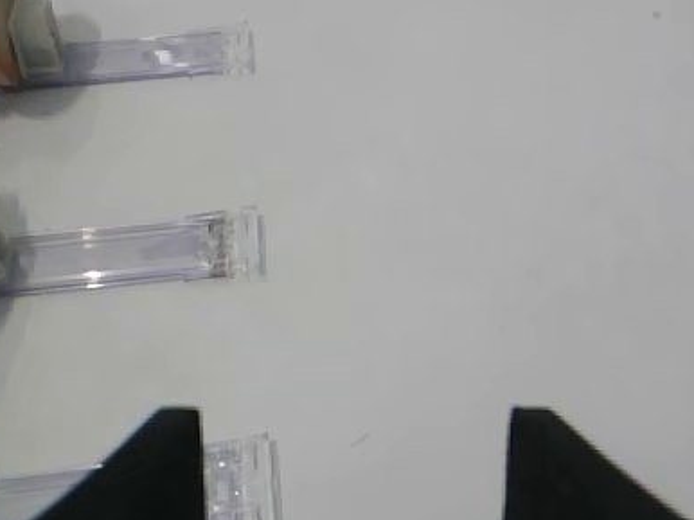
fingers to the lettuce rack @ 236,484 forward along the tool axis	18.8 centimetres
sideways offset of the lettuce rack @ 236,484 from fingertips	4.5 centimetres to the left
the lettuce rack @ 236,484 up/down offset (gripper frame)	13.3 centimetres down
